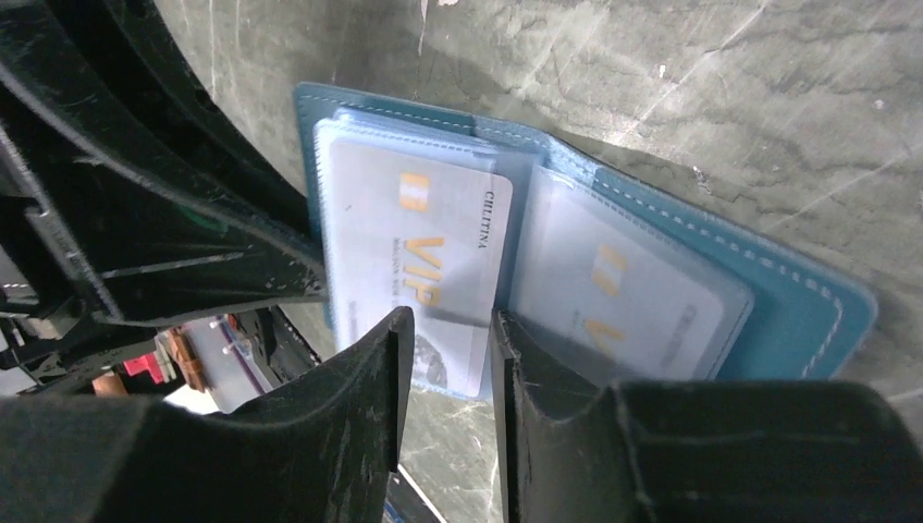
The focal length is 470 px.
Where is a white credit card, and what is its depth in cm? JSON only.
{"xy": [415, 209], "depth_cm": 13.5}
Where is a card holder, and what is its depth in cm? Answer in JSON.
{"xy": [805, 329], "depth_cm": 9.5}
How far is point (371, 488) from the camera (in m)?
0.086
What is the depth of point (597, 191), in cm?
11.7
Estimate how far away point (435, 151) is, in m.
0.125
